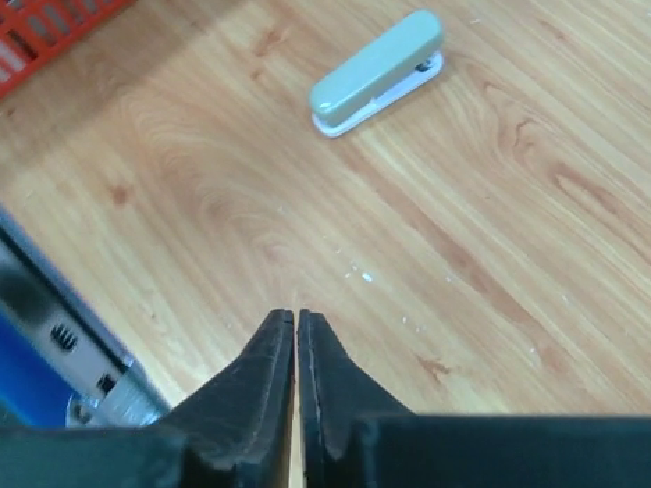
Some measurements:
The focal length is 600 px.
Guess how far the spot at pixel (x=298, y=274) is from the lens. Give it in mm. About 417 millimetres from the camera.
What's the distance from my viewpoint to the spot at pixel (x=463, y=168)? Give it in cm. Depth: 43.0 centimetres.
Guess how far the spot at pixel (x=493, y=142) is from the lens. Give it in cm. About 43.4 centimetres from the camera.
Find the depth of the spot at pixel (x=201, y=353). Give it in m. The spot at pixel (x=201, y=353) sits about 0.405 metres away.
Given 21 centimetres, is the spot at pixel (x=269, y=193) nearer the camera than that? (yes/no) No.
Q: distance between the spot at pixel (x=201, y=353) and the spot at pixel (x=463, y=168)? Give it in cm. They're about 22.5 centimetres apart.
